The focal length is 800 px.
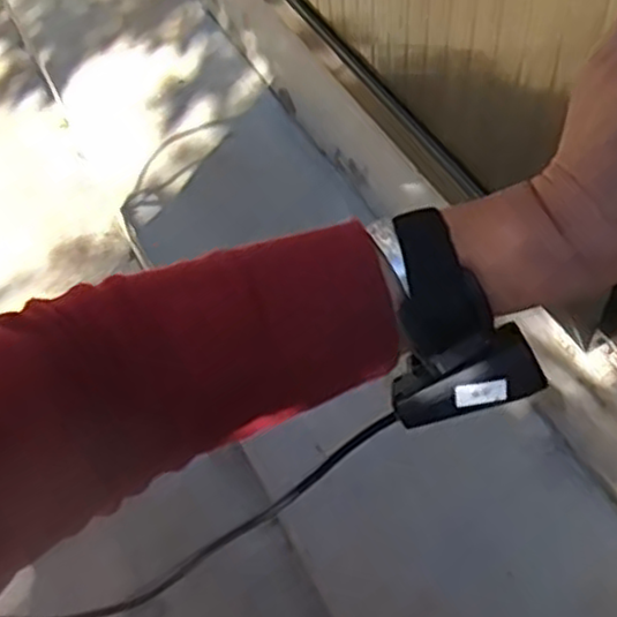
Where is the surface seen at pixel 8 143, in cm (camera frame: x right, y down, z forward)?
(-51.0, -28.3, 131.0)

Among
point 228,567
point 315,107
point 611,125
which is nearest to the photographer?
point 611,125

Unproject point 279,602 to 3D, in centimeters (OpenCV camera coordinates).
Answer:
(-3.1, 28.7, 86.9)

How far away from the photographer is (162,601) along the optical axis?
88.1 cm

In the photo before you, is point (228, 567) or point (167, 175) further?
point (167, 175)

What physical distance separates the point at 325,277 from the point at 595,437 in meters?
0.45

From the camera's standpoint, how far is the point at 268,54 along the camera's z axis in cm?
104.7

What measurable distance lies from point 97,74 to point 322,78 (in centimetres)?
43.3

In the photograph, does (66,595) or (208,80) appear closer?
(66,595)

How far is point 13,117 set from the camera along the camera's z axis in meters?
1.33

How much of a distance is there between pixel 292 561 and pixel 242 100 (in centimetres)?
58.5

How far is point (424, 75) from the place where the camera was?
1206mm

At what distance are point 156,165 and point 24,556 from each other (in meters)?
0.77

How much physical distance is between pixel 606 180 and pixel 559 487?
0.53 m

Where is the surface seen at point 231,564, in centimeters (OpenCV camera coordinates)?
(-8.2, 25.6, 88.3)

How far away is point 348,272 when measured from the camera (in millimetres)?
376

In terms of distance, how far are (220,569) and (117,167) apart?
2.351 feet

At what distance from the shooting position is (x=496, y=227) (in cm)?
34.9

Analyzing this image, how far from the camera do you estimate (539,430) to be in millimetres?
796

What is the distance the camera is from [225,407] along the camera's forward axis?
14.47 inches

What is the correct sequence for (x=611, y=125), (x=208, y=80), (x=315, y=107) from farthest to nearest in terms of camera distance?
(x=208, y=80), (x=315, y=107), (x=611, y=125)

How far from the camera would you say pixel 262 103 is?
3.477 feet
